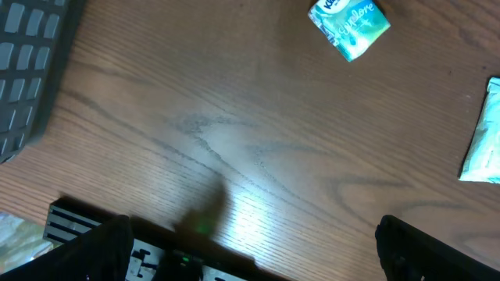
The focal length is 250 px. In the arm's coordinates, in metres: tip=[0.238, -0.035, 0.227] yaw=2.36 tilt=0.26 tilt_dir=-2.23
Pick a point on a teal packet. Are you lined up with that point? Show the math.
Teal packet: pixel (351, 22)
Where the gripper would land: (256, 130)
Gap right in the image ≈ 0.100 m
Gap up in the image ≈ 0.125 m
Image right, in the arm's axes = (cos(yaw), sin(yaw)) = (cos(2.36), sin(2.36)) = (-0.710, 0.704)
Image up, in the arm's axes = (-sin(yaw), cos(yaw)) = (-0.704, -0.710)
Move = gap right · image right + gap up · image up = 0.100 · (-0.710, 0.704) + 0.125 · (-0.704, -0.710) = (-0.159, -0.018) m
Goal = tip + move = (0.238, -0.035) + (-0.159, -0.018) = (0.079, -0.053) m
Distance to move = √((-0.159)² + (-0.018)²) = 0.160 m
Lined up (within 0.02 m)? 0.160 ≥ 0.02, so no
